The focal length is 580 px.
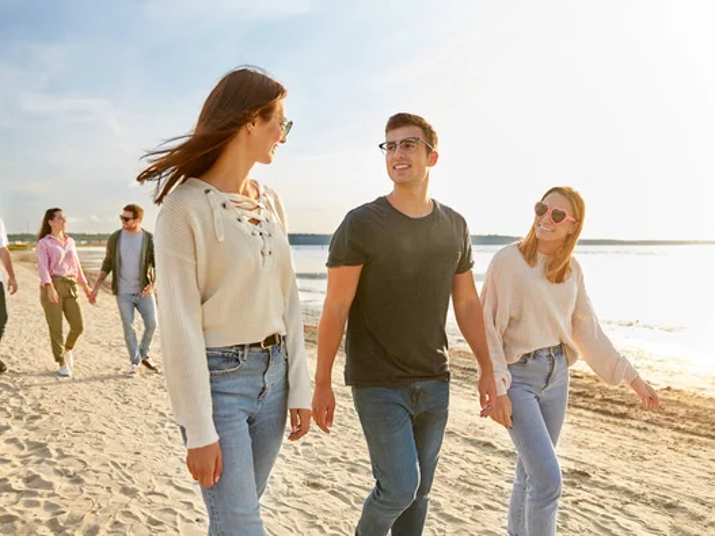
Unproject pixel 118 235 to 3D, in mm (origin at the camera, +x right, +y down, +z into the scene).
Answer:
(-3377, -460, 8168)

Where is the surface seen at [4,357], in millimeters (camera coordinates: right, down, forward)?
(-5914, 1502, 9675)

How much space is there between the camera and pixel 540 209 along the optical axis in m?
3.53

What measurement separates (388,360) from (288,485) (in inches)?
109

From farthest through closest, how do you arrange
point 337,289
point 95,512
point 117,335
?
point 117,335 → point 95,512 → point 337,289

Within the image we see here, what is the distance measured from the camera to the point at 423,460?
3.00m

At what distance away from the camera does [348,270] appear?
289 centimetres

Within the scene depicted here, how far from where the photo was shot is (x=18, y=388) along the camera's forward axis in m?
7.66

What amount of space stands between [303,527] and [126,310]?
16.5 feet

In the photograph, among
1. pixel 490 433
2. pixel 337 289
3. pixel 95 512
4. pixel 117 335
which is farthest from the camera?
pixel 117 335

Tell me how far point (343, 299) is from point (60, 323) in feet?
23.1

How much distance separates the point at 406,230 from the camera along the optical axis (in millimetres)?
2962

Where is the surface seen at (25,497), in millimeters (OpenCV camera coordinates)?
(-2510, 1732, 4359)

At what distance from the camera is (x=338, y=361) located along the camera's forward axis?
503 inches

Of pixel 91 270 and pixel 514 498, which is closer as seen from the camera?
pixel 514 498

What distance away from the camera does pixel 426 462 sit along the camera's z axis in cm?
301

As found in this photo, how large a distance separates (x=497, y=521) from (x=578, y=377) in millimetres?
7231

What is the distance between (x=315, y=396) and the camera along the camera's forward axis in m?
2.93

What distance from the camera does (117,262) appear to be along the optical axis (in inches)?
318

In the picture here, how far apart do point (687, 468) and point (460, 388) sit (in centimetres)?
428

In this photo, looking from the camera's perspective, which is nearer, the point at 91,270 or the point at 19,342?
the point at 19,342

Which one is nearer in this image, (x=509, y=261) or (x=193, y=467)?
(x=193, y=467)

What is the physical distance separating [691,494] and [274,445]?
191 inches
